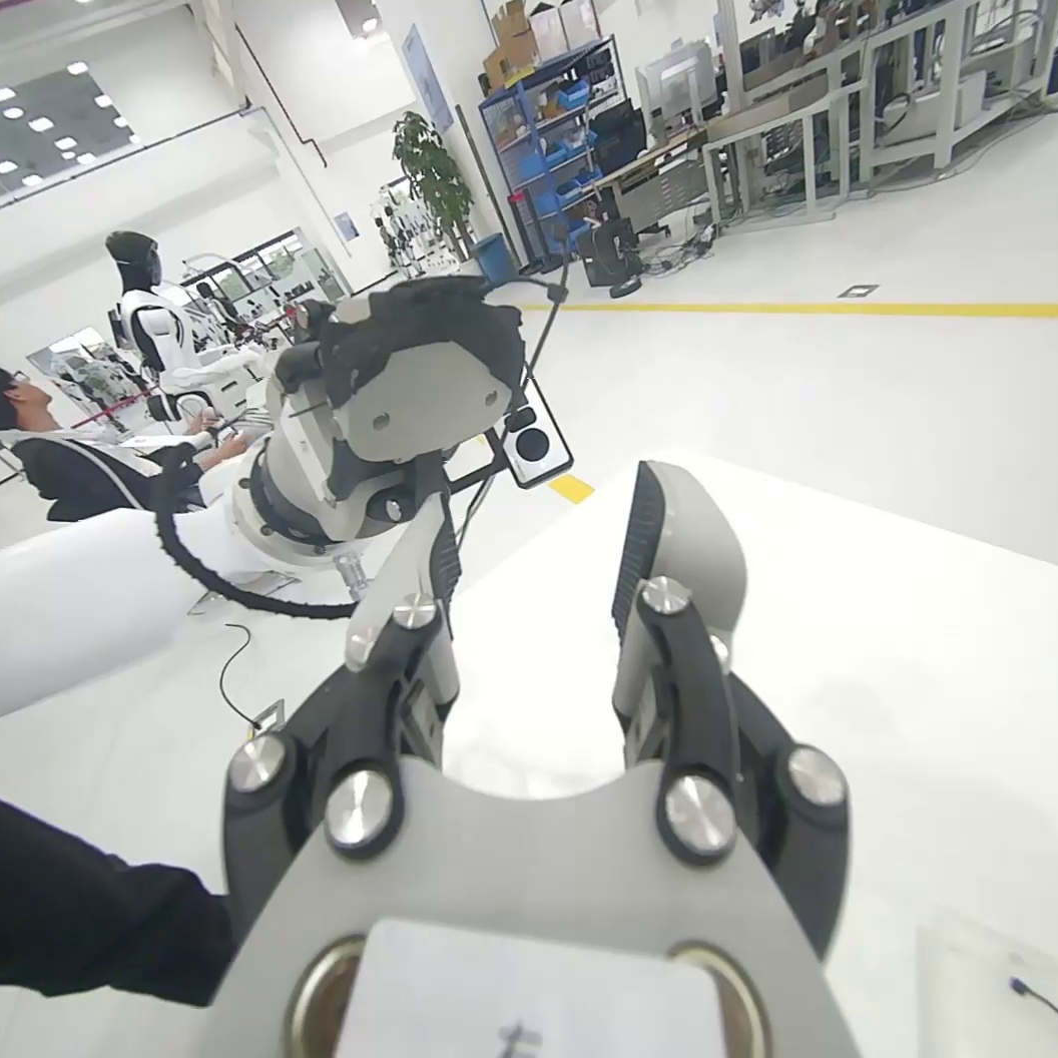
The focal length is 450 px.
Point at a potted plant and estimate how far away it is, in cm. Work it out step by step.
Pixel: (435, 177)
Endpoints: (415, 196), (459, 173)
Apparent size = sqrt((459 - 415)^2 + (196 - 173)^2) = 50 px
True size: about 50.8 cm
Depth = focal length * true size / apparent size = 450 * 50.8 / 50 = 457.2 cm
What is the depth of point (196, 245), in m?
4.819
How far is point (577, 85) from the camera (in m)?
4.060
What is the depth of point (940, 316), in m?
1.672
